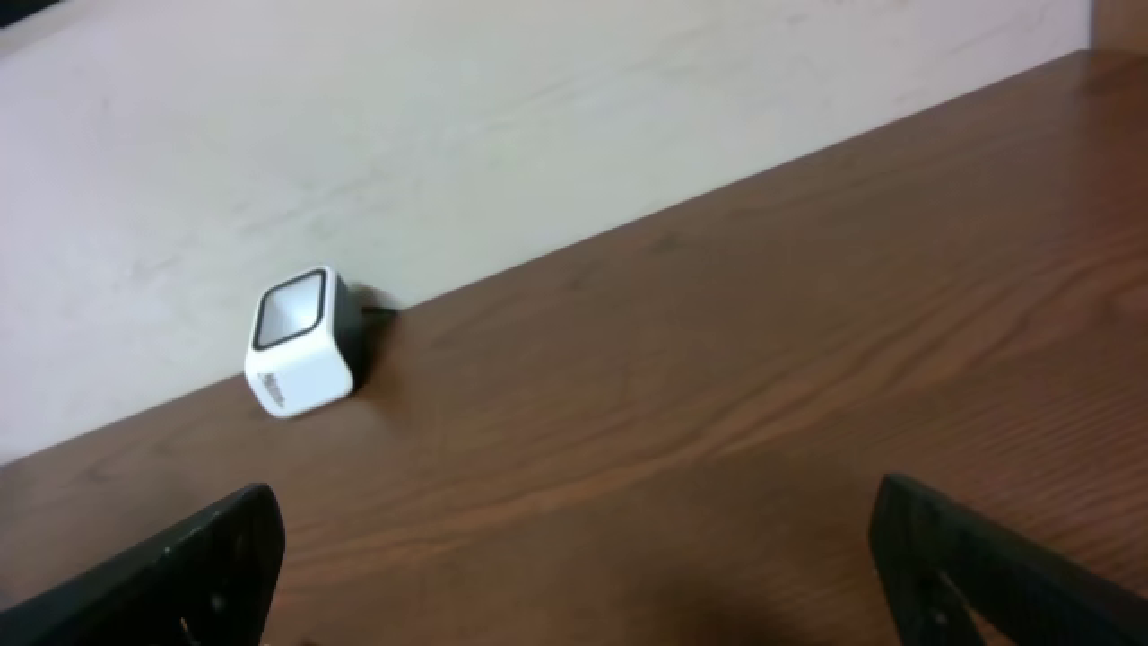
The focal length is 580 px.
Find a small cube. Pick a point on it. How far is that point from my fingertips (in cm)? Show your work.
Where the fingertips would meet: at (567, 534), depth ≈ 9.5 cm
Small cube: at (300, 341), depth ≈ 49.7 cm
Ahead = object depth - fingertip depth = 49.7 - 9.5 = 40.2 cm
Right of the fingertips ≈ -23.0 cm
Down from the fingertips ≈ -1.7 cm
Straight-line distance = √(ahead² + right² + down²) = √(40.2² + (-23.0)² + (-1.7)²) = 46.3 cm
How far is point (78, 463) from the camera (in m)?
0.611
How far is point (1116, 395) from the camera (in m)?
0.259
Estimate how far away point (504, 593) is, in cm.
29.1
